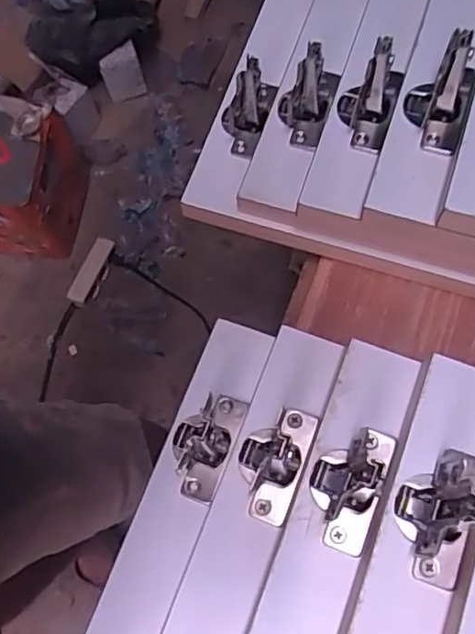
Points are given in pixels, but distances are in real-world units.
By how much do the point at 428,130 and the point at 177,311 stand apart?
95.1 centimetres

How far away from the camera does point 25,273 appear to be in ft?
4.416

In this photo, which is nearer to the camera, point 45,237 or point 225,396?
point 225,396

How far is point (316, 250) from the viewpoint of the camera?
42.4 cm

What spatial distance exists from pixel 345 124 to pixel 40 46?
119.4cm

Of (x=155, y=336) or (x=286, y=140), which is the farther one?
(x=155, y=336)

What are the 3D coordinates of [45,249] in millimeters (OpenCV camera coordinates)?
(-417, -146, 1319)

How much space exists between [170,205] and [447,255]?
1047 millimetres

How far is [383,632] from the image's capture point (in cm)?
27.2

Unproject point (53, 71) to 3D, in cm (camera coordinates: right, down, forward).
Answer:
(-40.4, -54.0, 135.3)

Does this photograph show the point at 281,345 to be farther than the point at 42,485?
No

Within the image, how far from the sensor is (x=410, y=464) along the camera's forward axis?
11.82 inches

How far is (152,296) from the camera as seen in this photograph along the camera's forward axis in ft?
4.283

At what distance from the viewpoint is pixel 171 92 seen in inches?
57.98

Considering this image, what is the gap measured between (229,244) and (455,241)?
1.015 metres

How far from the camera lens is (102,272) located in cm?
132.1

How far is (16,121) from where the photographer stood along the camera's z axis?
1.180 meters

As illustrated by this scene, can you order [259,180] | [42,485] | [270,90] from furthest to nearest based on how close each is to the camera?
[42,485] → [270,90] → [259,180]

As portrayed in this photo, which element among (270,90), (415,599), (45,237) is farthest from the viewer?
(45,237)

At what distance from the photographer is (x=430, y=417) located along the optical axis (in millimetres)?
309

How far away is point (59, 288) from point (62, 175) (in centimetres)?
25.9

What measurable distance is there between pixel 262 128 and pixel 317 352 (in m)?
0.176

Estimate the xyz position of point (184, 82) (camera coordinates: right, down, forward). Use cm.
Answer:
(-12.6, -56.4, 147.1)
